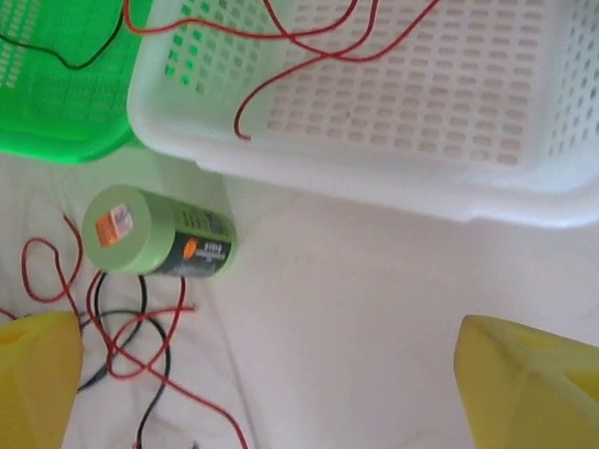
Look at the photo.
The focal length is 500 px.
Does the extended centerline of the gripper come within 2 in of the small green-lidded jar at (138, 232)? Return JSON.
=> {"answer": false}
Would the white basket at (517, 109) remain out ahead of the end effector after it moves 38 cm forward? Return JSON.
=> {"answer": false}
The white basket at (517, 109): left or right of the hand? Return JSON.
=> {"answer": "right"}
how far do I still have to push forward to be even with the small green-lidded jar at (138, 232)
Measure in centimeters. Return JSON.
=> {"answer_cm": 15.8}
